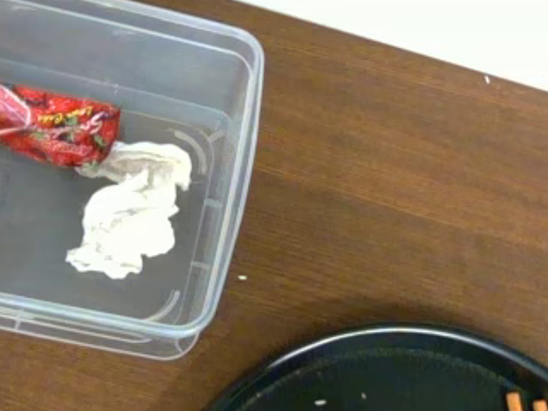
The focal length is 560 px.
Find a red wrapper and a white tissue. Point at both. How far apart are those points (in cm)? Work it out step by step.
Red wrapper: at (60, 129), depth ≈ 38.0 cm
White tissue: at (148, 166), depth ≈ 37.2 cm
Offset in the image plane ≈ 6.7 cm
Depth offset = 38.0 − 37.2 = 0.8 cm
Distance = √(offset in the image plane² + depth offset²) = √(6.7² + 0.8²) = 6.7 cm
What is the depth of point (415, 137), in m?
0.448
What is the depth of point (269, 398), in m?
0.367
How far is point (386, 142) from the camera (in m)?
0.443
